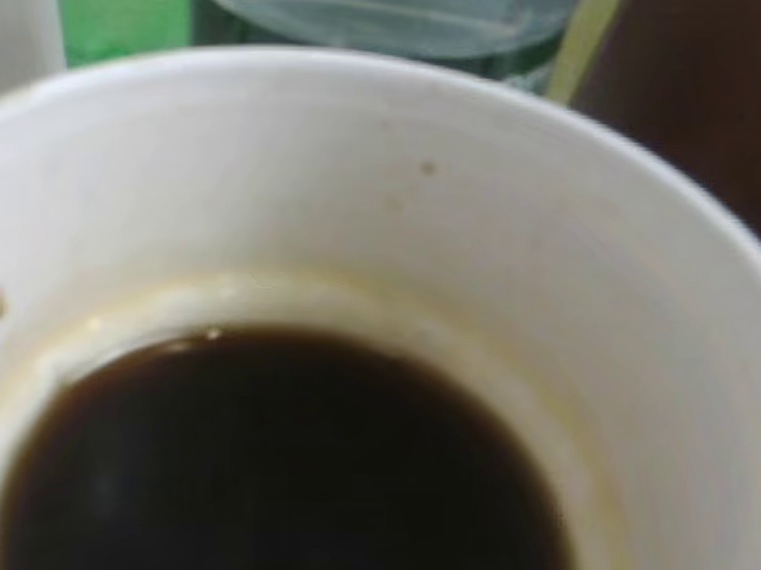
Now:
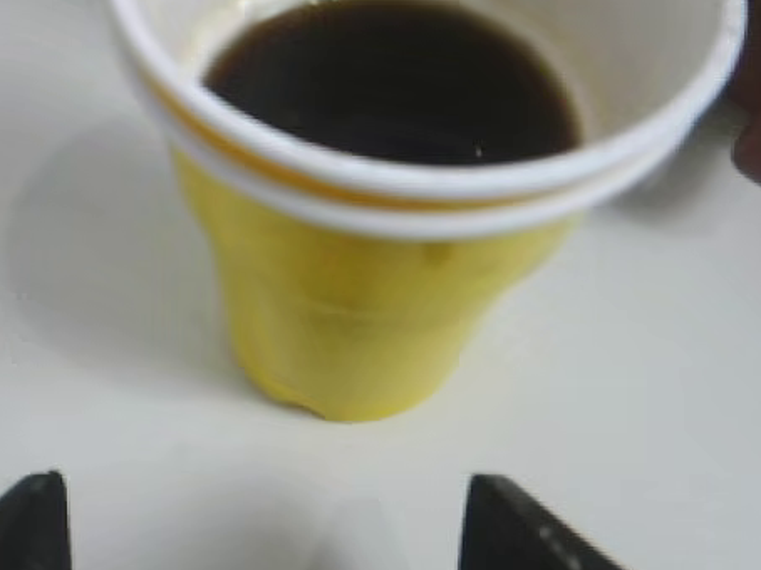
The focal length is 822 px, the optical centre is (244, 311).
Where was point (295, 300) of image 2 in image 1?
out of view
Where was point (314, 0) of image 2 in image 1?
[146, 346]
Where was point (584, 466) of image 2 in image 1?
out of view
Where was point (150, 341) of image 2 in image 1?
out of view
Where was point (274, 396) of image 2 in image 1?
out of view
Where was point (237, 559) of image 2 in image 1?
out of view
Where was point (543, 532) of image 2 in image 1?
on the gripper
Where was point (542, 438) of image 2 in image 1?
out of view
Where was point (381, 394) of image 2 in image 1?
out of view
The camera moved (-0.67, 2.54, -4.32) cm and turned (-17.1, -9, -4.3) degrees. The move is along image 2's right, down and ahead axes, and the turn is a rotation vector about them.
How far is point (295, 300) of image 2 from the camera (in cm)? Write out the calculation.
Match in image 1: out of view, so can't triangulate
Depth ≈ 11.2 cm
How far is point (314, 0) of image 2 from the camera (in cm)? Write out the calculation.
Match in image 1: (146, 346)
Lens distortion: small
Without the rotation = (146, 346) rotated by (17.1, 9, 4.3) degrees = (282, 93)
Shift in y = 93 − 0 = 93 px
Pixels from centre = 93 − 311 = -218 px
Depth = (focal length × move down − pixels from centre × move ahead) ÷ shift = (822 × 2.54 − (-218) × (-4.32)) ÷ 93 = (2087.88 − 941.76) ÷ 93 = 1146.12 ÷ 93 = 12.3 cm
